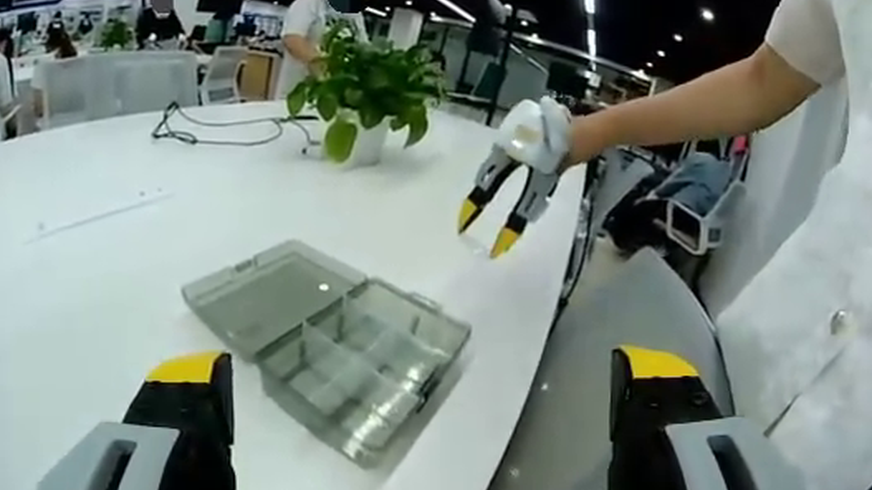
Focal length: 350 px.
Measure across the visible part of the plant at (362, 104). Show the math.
Physical size ≈ 27.3 cm
Opposite edges: (331, 158), (395, 49)
Size in the image = √((395 − 331)² + (158 − 49)²) = 126 px
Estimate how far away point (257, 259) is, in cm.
35.3
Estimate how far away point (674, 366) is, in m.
0.073
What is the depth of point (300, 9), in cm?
135.7
